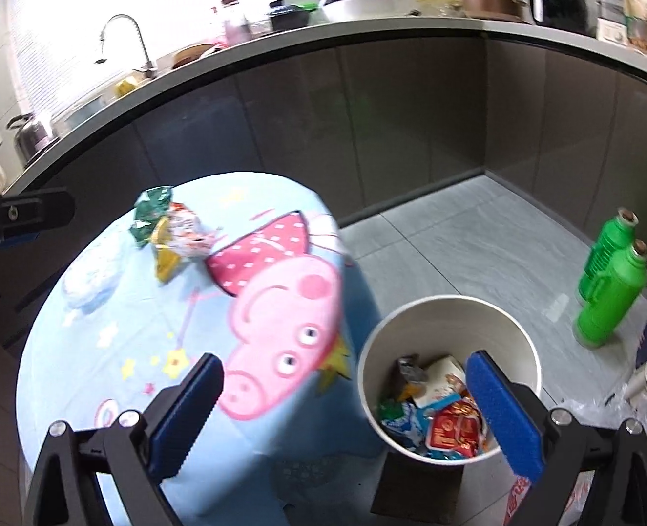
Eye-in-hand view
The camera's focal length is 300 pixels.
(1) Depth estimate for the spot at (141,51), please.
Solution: 91.0 cm.
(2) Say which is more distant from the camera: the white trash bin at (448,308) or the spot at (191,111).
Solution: The spot at (191,111).
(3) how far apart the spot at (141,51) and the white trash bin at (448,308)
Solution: 152.0 cm.
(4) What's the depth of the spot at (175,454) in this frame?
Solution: 6.6 cm.
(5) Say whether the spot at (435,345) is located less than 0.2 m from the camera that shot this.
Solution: No.
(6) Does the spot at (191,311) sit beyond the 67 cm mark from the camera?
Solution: No.
